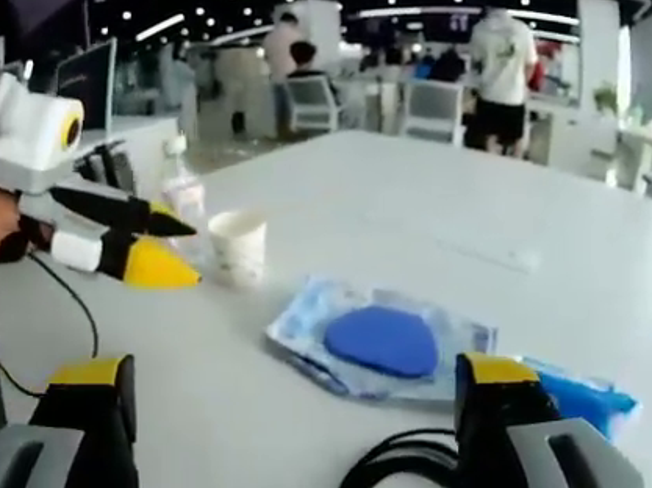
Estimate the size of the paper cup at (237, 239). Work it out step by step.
Physical size ≈ 9.3 cm
Endpoints: (237, 211), (237, 287)
Apparent size = 287 - 211 = 76 px
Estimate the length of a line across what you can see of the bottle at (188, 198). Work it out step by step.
Physical size ≈ 5.5 cm
Endpoints: (163, 200), (204, 197)
Apparent size = sqrt((204 - 163)^2 + (200 - 197)^2) = 41 px
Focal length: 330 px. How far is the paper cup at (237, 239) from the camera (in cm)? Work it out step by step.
Depth = focal length * physical size / apparent size = 330 * 9.3 / 76 = 40.4 cm
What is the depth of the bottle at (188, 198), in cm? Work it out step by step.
Depth = focal length * physical size / apparent size = 330 * 5.5 / 41 = 44.3 cm
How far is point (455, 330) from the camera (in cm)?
27.9
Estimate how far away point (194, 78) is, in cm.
488.9
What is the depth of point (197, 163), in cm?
387.8
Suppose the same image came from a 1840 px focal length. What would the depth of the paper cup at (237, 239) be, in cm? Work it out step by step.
Depth = focal length * physical size / apparent size = 1840 * 9.3 / 76 = 225.2 cm
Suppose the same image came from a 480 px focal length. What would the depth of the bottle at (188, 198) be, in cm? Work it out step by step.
Depth = focal length * physical size / apparent size = 480 * 5.5 / 41 = 64.4 cm
